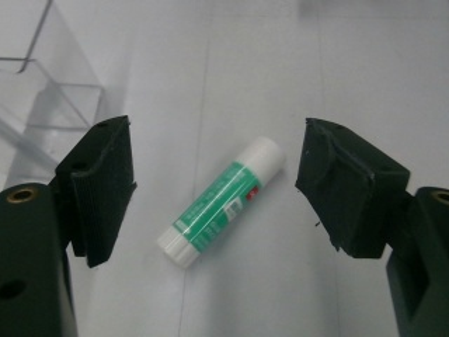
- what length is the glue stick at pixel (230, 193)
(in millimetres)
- 95 mm
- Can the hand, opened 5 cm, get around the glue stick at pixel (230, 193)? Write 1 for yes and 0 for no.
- 1
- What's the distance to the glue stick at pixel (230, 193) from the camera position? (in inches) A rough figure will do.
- 7 in
